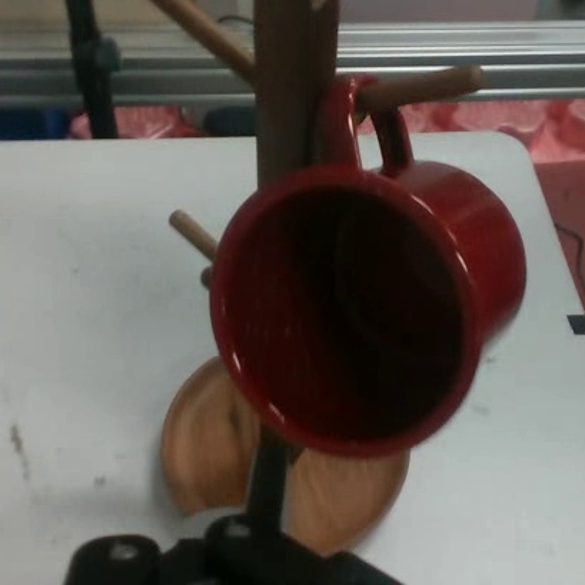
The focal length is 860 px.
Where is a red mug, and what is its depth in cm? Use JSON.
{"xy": [365, 285], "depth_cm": 37.4}
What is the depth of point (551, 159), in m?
1.11
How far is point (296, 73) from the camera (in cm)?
29.7
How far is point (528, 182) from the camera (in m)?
0.70
